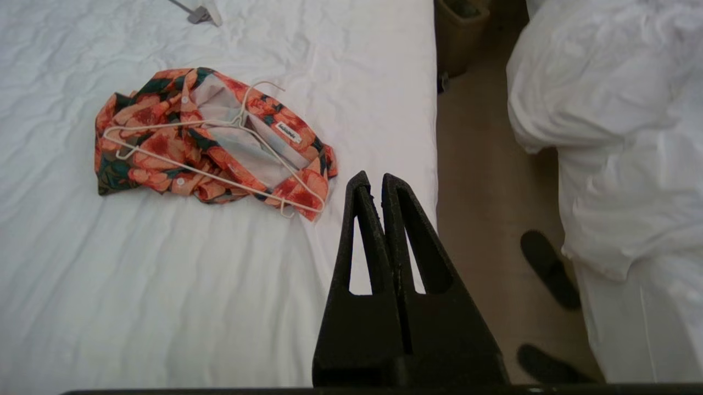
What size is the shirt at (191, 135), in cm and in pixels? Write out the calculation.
Physical span ≈ 42.5 cm
Endpoints: (95, 124), (334, 153)
Span in the image = √((334 − 95)² + (153 − 124)²) = 241 px
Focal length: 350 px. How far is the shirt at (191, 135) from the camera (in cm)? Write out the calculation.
Distance = focal length × physical span ÷ span in the image = 350 × 42.5 ÷ 241 = 61.7 cm
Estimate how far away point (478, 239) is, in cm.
122.4
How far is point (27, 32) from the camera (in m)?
0.780
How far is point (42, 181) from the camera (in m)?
0.586
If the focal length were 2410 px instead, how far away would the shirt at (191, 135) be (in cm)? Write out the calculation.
Distance = focal length × physical span ÷ span in the image = 2410 × 42.5 ÷ 241 = 425.0 cm
